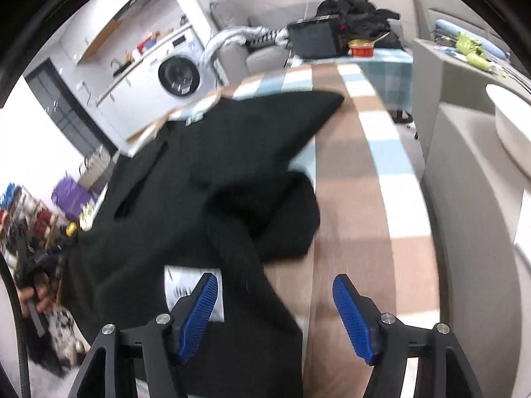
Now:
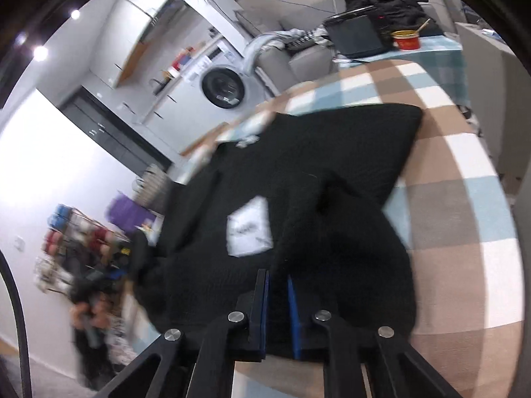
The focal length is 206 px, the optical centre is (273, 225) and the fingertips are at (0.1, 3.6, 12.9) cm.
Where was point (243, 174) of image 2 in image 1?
[188, 146]
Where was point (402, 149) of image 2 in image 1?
[316, 120]
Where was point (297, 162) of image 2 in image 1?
[234, 134]
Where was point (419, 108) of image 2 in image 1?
[343, 96]
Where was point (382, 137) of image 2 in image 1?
[304, 114]
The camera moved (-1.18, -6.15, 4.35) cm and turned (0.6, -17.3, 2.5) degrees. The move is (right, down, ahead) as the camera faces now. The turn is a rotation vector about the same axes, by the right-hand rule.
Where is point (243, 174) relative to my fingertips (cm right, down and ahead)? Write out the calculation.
Same point in image 1: (188, 146)
Lens distortion: too large to triangulate
Estimated depth ≈ 33.0 cm
Right of the camera ≈ -5.0 cm
Down from the camera ≈ -8.3 cm
From the fingertips = (right, down, depth) − fingertips = (-5.0, -8.3, 33.0) − (0.1, 3.6, 12.9) = (-5.1, -11.9, 20.1) cm
Between the fingers? no
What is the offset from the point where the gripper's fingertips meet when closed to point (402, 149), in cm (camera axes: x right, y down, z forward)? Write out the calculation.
Same point in image 1: (316, 120)
Lens distortion: large, but it has little effect on this depth
With the camera's turn undone = (316, 120) rotated by (-0.6, 17.3, -2.5) degrees = (382, 107)
Disparity in y = 107 − 149 = -42 px
Pixels from centre = 107 − 225 = -118 px
Depth = (focal length × move down − pixels from centre × move ahead) ÷ disparity = (206 × (-6.15) − (-118) × 4.35) ÷ (-42) = (-1266.9 − (-513.3)) ÷ (-42) = -753.6 ÷ (-42) = 17.9 cm
Right of the camera ≈ 13.7 cm
Down from the camera ≈ -8.1 cm
From the fingertips = (right, down, depth) − fingertips = (13.7, -8.1, 17.9) − (0.1, 3.6, 12.9) = (13.6, -11.7, 5.0) cm
Between the fingers? no
